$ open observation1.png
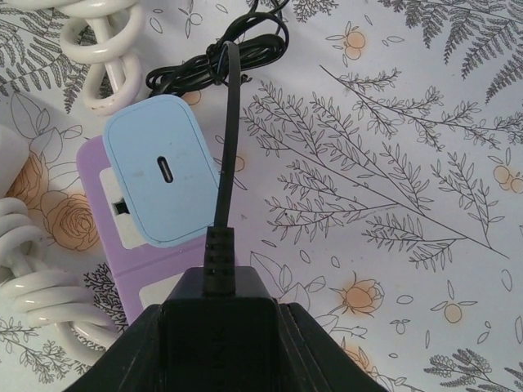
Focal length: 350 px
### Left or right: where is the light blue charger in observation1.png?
left

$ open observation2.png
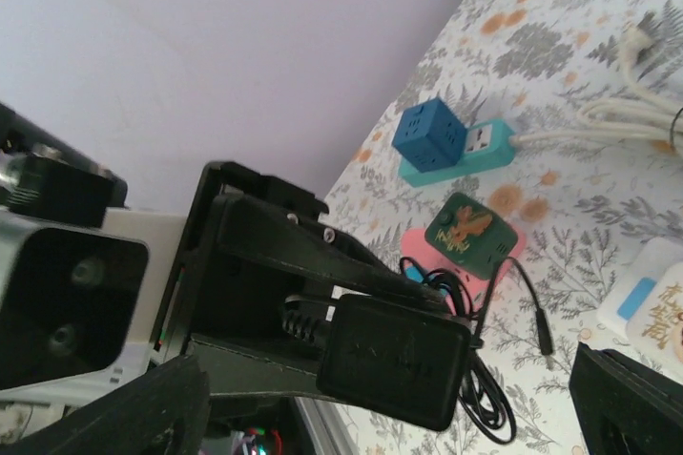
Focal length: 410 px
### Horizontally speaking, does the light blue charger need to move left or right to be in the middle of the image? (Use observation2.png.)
left

